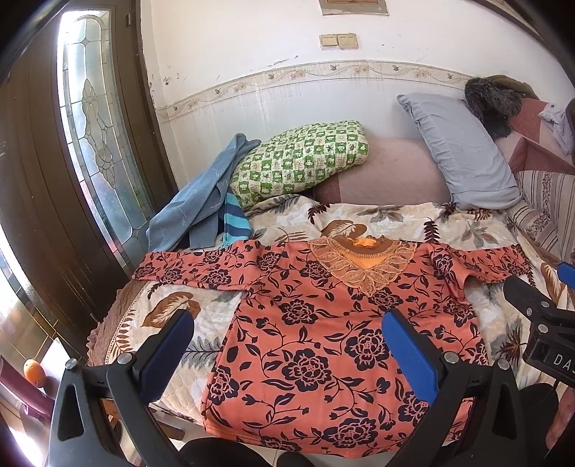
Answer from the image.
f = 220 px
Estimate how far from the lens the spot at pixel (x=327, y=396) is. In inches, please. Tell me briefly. Looks like 10.7 in.
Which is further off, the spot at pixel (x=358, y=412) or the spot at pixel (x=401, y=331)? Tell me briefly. The spot at pixel (x=358, y=412) is deeper.
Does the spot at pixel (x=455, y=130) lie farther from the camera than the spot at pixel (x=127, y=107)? no
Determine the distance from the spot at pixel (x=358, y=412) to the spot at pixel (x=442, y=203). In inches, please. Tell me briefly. 31.2 in or so.
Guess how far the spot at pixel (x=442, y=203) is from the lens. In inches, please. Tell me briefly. Estimated at 27.4 in.
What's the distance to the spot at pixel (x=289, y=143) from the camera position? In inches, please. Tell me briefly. It's 30.3 in away.
